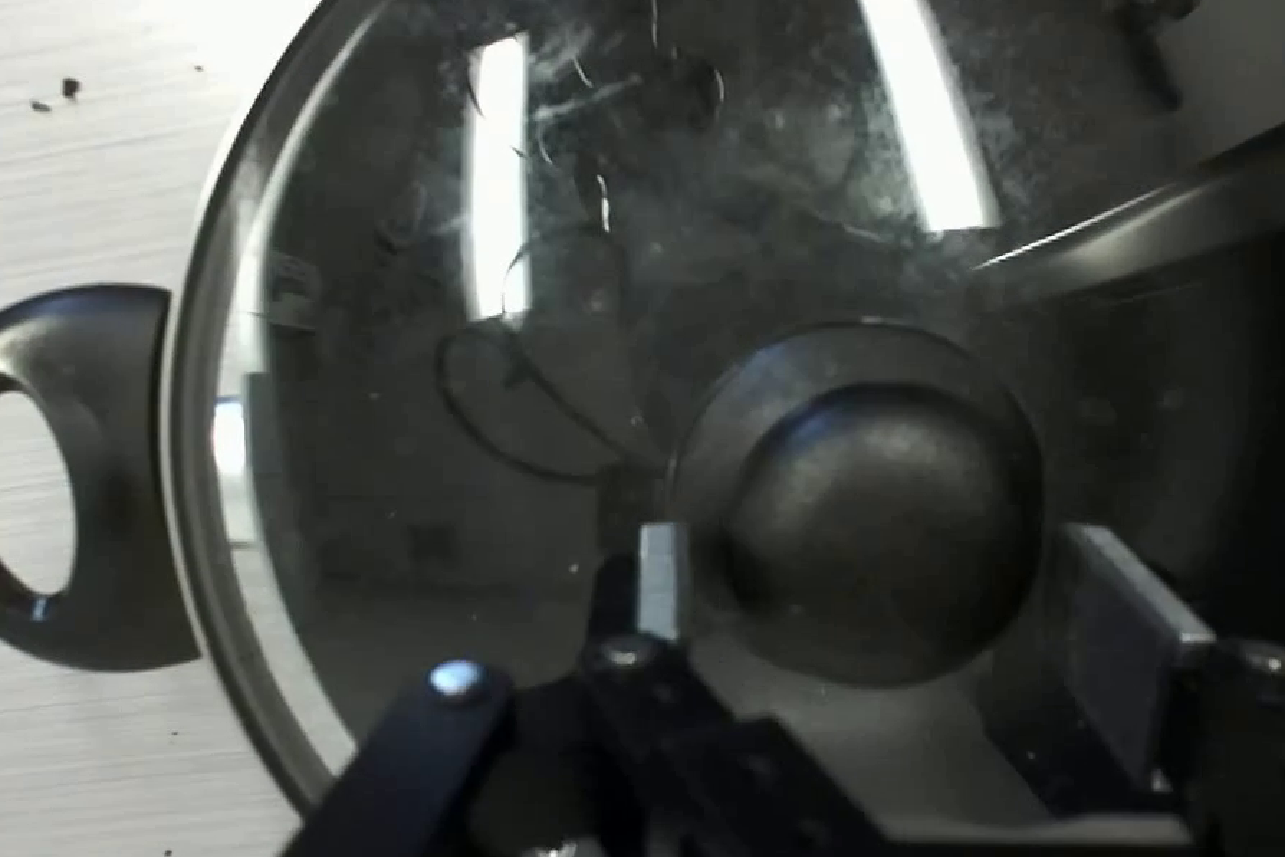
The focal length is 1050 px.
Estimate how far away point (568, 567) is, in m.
0.212
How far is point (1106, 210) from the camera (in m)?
0.196
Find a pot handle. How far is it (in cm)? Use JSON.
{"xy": [62, 350], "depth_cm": 21.0}
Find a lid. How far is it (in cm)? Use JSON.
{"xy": [874, 260], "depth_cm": 19.9}
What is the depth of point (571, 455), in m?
0.209
